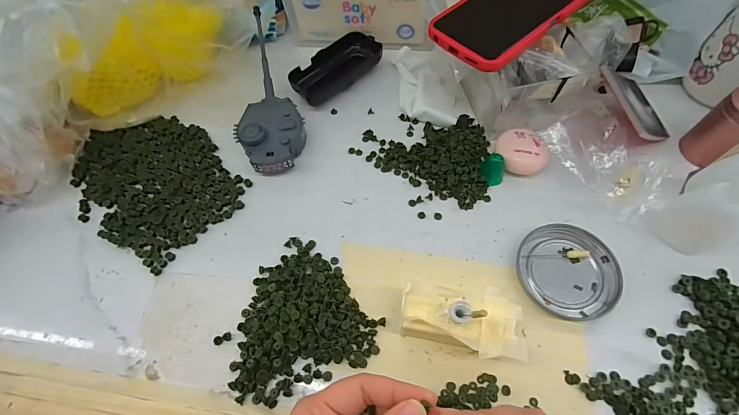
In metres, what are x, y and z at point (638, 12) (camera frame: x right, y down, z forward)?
(0.296, -0.215, 0.398)

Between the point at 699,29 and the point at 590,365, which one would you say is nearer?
the point at 590,365

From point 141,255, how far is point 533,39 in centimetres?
39.9

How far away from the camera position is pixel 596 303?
288 millimetres

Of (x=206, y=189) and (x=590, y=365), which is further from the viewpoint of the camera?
(x=206, y=189)

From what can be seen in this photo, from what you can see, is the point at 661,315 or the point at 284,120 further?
the point at 284,120

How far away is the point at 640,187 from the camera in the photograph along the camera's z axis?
325 millimetres

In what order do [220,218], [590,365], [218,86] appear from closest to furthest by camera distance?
1. [590,365]
2. [220,218]
3. [218,86]

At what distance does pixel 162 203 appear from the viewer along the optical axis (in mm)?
348

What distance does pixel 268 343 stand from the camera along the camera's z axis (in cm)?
28.0

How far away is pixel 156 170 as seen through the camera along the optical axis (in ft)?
1.209

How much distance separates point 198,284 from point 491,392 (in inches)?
9.98

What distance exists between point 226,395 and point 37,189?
0.275 meters

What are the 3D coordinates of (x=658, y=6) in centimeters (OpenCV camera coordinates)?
(31.3, -21.8, 39.2)

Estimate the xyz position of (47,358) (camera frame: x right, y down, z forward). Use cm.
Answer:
(-26.1, 12.2, 29.3)

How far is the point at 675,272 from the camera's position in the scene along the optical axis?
0.975 ft

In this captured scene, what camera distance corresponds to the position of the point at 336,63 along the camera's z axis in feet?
1.398

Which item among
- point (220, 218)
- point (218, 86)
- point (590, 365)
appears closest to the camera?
point (590, 365)

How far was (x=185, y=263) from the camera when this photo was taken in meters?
0.326

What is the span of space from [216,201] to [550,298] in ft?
1.013

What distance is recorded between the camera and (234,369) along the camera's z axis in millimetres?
279

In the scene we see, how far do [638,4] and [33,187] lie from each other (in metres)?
0.655

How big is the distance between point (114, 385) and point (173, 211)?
0.150 metres
